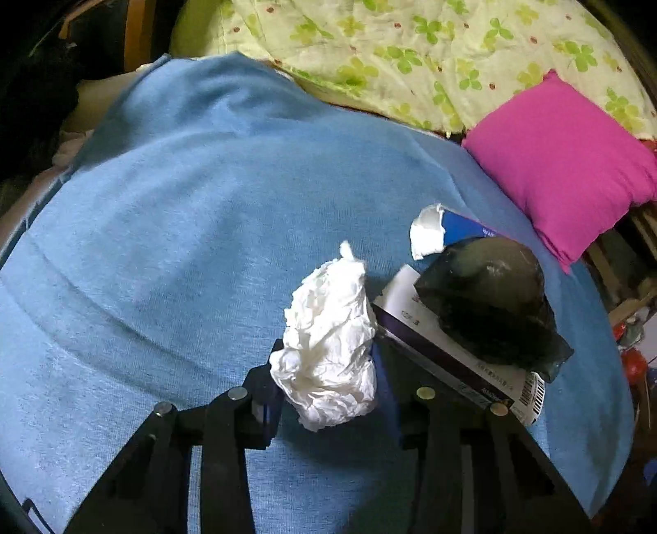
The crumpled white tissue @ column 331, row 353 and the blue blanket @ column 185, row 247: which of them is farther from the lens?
the blue blanket
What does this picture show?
A black gripper reaches toward a crumpled white wad, with a box and a dark plastic bag beside it on a blue cloth.
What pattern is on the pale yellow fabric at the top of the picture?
Green and yellow leaves or flowers
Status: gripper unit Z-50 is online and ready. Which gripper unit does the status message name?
The status message names unit Z-50.
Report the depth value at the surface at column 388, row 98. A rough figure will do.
19 inches
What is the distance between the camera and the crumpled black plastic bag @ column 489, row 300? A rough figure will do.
4 inches
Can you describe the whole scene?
A blue cloth covers a large rounded surface, with crumpled white paper, a box and a black plastic bag lying on it. A black gripper comes in from the bottom edge. Behind are a pale yellow patterned fabric and a bright pink pillow.
